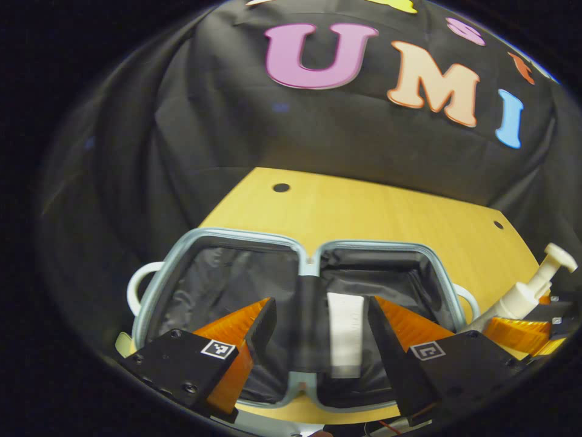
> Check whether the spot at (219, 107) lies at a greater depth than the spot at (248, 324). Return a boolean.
True
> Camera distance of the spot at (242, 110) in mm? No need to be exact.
537 mm
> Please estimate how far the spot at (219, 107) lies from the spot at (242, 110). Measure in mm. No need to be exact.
94 mm
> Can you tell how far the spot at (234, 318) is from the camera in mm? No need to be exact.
102 mm
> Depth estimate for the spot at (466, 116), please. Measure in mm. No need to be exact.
359 mm
